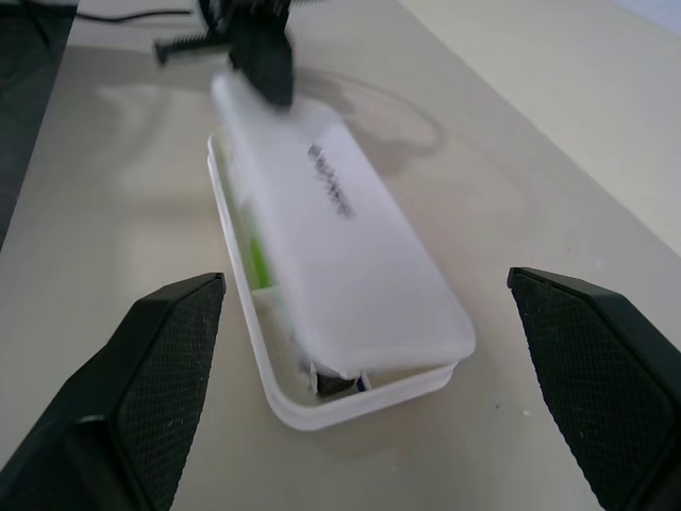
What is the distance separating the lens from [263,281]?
0.211m

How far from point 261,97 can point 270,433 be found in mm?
190

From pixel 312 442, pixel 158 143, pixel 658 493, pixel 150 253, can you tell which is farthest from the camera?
pixel 158 143

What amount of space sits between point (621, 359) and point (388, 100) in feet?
1.100

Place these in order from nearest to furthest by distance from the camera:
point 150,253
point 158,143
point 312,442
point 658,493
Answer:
point 658,493 → point 312,442 → point 150,253 → point 158,143

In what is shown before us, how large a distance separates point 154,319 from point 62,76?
368 mm

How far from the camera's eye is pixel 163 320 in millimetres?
69

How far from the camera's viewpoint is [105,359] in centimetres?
6.2

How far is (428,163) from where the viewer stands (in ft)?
0.980

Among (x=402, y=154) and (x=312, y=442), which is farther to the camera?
(x=402, y=154)

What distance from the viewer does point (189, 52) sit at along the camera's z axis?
0.862 feet

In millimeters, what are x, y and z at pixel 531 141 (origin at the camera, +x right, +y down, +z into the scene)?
(162, -95, 343)

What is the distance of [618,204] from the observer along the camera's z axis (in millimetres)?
294

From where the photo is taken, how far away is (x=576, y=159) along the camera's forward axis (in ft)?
1.094

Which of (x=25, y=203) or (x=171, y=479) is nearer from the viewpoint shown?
(x=171, y=479)

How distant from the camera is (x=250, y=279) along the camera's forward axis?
213 millimetres

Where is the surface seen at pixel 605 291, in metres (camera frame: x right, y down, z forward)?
(0.050, 0.007, 0.077)

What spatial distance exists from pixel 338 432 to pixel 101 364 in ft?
0.402

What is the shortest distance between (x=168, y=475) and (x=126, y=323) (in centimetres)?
2.6

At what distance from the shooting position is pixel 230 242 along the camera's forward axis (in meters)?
0.230

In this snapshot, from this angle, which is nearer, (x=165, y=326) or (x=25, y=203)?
(x=165, y=326)

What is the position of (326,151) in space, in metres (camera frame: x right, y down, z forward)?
(-0.005, -0.058, 0.233)

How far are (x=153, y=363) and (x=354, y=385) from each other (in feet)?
0.410
